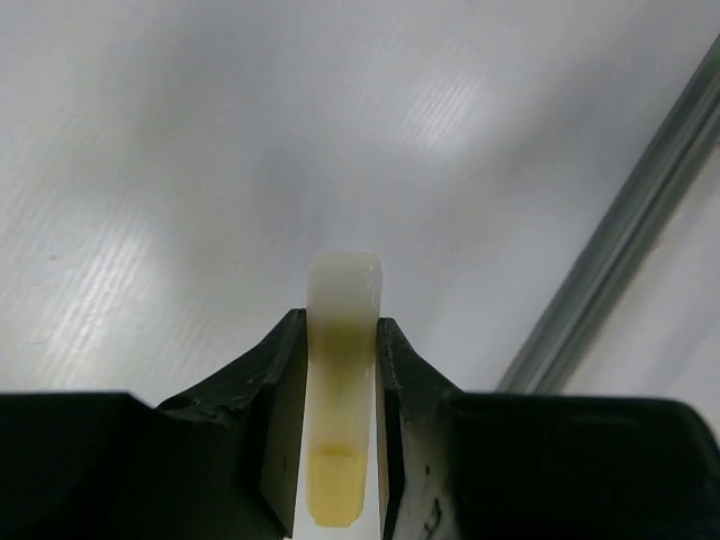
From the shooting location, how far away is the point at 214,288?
10.03 inches

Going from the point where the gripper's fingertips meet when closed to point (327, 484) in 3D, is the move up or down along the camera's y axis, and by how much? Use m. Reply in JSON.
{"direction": "down", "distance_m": 0.062}

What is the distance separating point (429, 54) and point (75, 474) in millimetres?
282

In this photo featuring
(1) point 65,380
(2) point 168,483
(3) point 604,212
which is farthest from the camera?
(3) point 604,212

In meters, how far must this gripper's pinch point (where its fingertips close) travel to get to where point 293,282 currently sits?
0.128

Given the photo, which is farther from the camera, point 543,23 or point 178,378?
point 543,23

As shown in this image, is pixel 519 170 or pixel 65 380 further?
pixel 519 170

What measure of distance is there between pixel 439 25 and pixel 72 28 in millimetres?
193

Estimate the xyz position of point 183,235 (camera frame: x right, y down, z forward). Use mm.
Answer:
(-96, -21, 241)

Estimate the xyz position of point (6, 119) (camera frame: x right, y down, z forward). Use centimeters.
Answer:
(-16.1, -7.0, 19.9)

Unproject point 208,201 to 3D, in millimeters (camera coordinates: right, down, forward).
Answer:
(-83, -40, 241)

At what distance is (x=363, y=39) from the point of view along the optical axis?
9.79 inches

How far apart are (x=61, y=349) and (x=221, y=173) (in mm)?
126

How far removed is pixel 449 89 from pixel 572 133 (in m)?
0.110

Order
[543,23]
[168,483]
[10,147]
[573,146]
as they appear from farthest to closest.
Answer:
[573,146] > [543,23] > [10,147] > [168,483]

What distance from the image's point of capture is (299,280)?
0.273m

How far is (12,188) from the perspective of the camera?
0.207 metres

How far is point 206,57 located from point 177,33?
0.054ft

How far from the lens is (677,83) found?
13.69 inches

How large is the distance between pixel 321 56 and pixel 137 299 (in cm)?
16.7

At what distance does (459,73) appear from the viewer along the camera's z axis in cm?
27.6

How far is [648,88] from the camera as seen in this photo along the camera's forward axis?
33.7cm

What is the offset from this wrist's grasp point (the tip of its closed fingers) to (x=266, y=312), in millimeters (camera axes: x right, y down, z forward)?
(-51, 7, 121)

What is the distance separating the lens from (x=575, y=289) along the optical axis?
1.201ft

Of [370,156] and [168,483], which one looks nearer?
[168,483]

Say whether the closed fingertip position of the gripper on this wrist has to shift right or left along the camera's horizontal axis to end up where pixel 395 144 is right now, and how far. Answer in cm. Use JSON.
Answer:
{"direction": "right", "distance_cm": 2.8}

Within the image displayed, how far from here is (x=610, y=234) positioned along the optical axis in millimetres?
365
